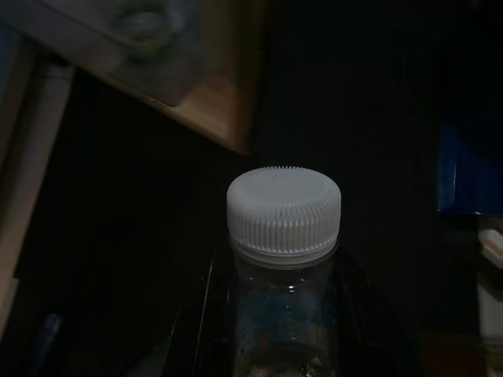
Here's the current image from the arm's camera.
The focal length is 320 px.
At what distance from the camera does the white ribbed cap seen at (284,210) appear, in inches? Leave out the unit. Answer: 2.7
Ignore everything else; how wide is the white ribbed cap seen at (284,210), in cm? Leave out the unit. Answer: 2.7
